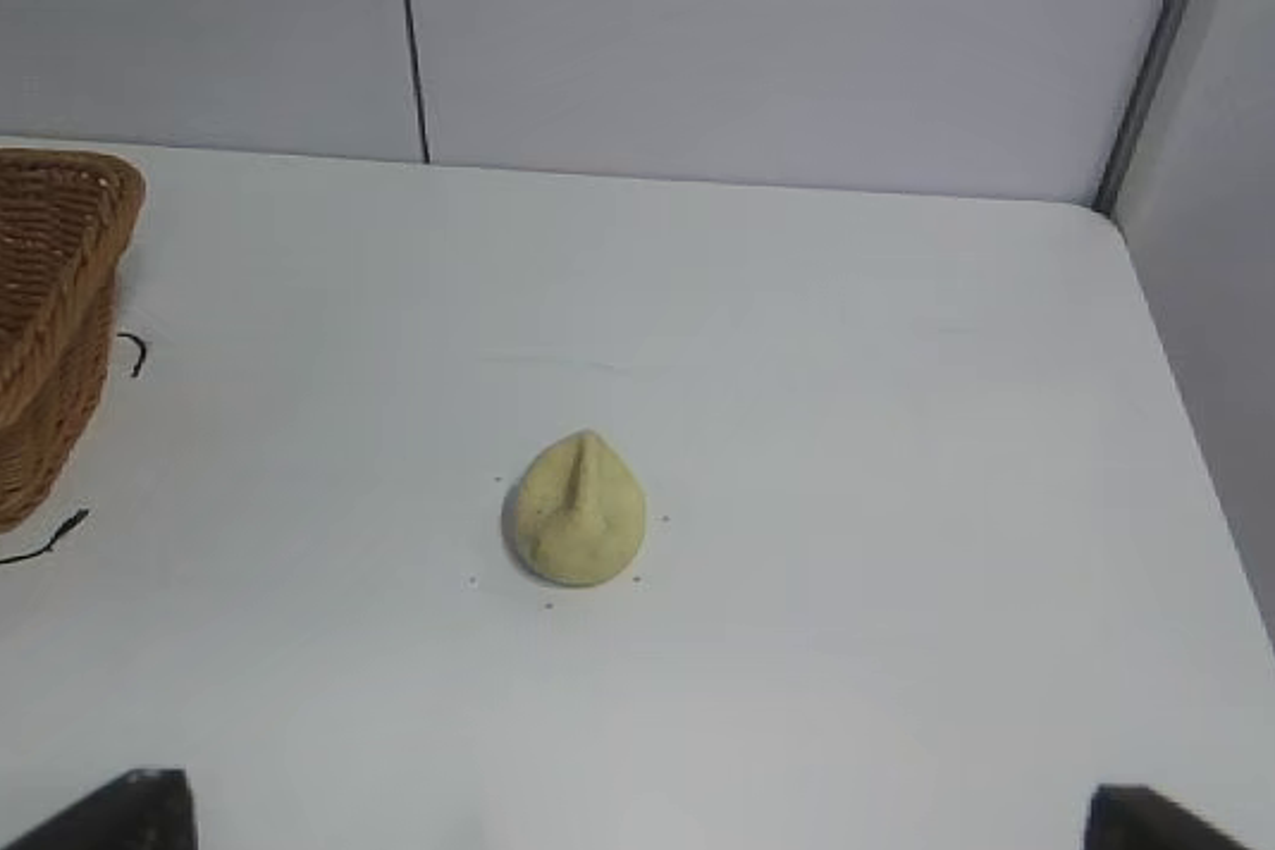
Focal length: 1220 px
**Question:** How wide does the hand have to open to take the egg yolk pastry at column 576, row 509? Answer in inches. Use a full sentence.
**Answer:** Width-wise, the egg yolk pastry at column 576, row 509 comes in at 2.3 inches.

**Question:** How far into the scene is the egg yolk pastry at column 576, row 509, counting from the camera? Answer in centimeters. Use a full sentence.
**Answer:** The range from the camera to the egg yolk pastry at column 576, row 509 is 45.6 centimeters.

